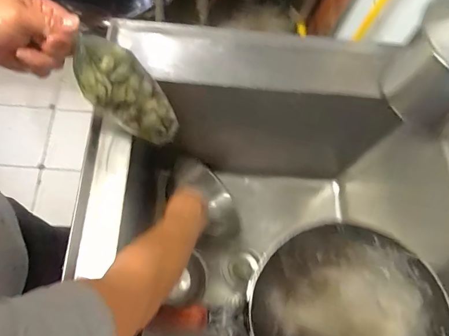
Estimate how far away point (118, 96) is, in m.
0.42
